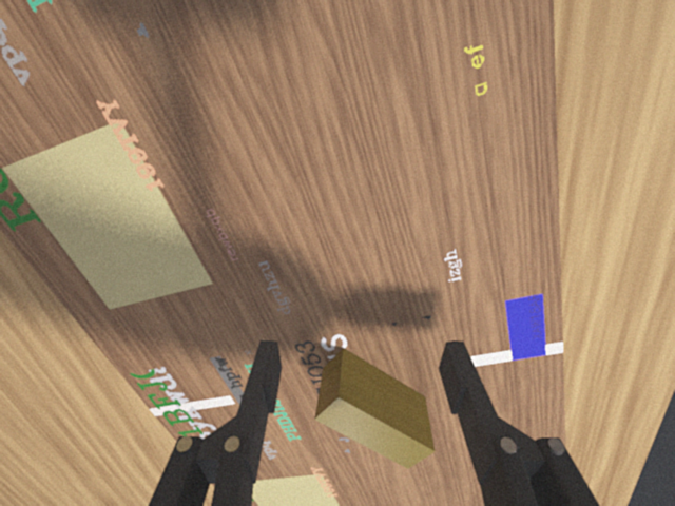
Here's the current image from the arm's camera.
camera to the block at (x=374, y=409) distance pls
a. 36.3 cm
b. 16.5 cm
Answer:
b
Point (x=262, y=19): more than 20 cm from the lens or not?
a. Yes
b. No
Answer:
b
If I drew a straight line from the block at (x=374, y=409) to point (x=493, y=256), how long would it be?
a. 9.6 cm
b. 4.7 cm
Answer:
a
